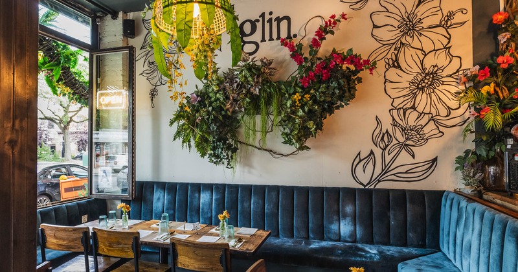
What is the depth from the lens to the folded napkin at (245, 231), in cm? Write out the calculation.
Opposite edges: (237, 230), (256, 232)
Actual span across the view: about 17.5 cm
Span in pixels = sqrt((256 - 237)^2 + (232 - 230)^2) = 19 px
Focal length: about 300 px
Depth = focal length * actual span / span in pixels = 300 * 17.5 / 19 = 276.3 cm
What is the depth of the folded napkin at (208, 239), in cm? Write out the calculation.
Opposite edges: (196, 240), (219, 237)
Actual span across the view: about 20.0 cm
Span in pixels = sqrt((219 - 196)^2 + (240 - 237)^2) = 23 px
Depth = focal length * actual span / span in pixels = 300 * 20.0 / 23 = 260.9 cm
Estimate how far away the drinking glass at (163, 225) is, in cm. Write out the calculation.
Opposite edges: (164, 213), (163, 234)
Actual span across the view: about 19.2 cm
Span in pixels = sqrt((164 - 163)^2 + (234 - 213)^2) = 21 px
Depth = focal length * actual span / span in pixels = 300 * 19.2 / 21 = 274.3 cm
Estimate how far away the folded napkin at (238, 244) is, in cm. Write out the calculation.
Opposite edges: (228, 243), (243, 243)
Actual span across the view: about 12.4 cm
Span in pixels = 243 - 228 = 15 px
Depth = focal length * actual span / span in pixels = 300 * 12.4 / 15 = 248.0 cm
